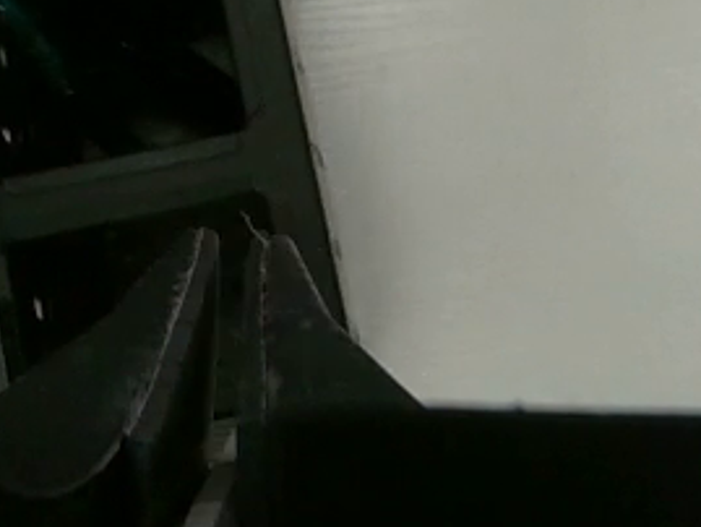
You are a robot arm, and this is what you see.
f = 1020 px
1. Find out if the spot at pixel (x=24, y=421) is farther than 11 cm from the camera
Yes or no?
no
2. How long would a straight line from the spot at pixel (x=16, y=194) to the spot at pixel (x=24, y=421) be in cm? Leave out the unit.
21.8
3. If I'm looking through this camera, how far away is the spot at pixel (x=691, y=387) in cm? Leave out the unit.
41.5
